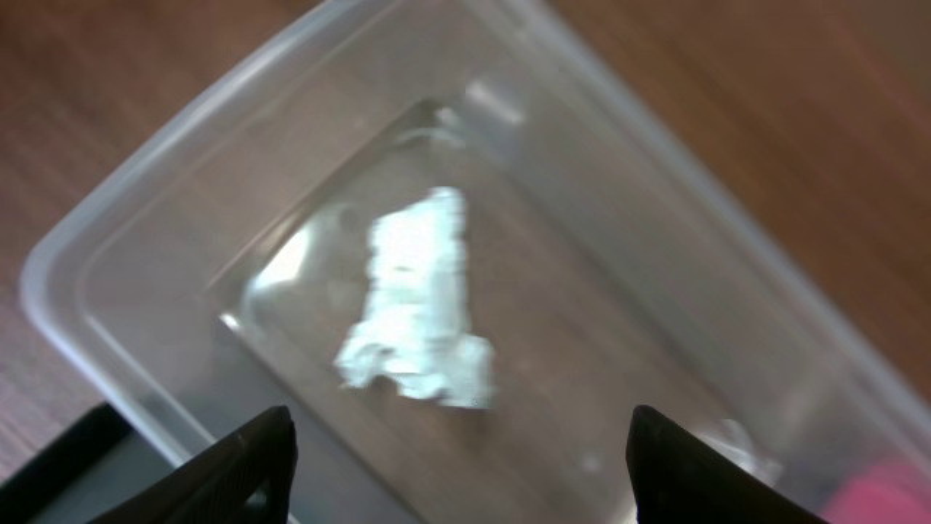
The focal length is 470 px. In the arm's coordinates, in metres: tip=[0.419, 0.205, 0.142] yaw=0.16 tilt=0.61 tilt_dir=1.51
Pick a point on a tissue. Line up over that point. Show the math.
Tissue: at (412, 344)
Where the gripper would land: (422, 373)
Error right in the image ~ -0.006 m
Error up in the image ~ 0.014 m
Image right, in the arm's axes = (cos(yaw), sin(yaw)) = (cos(0.16), sin(0.16)) = (0.987, 0.159)
Image up, in the arm's axes = (-sin(yaw), cos(yaw)) = (-0.159, 0.987)
Move = error right * image right + error up * image up = -0.006 * (0.987, 0.159) + 0.014 * (-0.159, 0.987) = (-0.008, 0.013) m
New position = tip + move = (0.419, 0.205) + (-0.008, 0.013) = (0.411, 0.218) m
Length of the move = sqrt((-0.008)**2 + 0.013**2) = 0.015 m
Already lined up (within 0.02 m)? 0.015 < 0.02, so yes
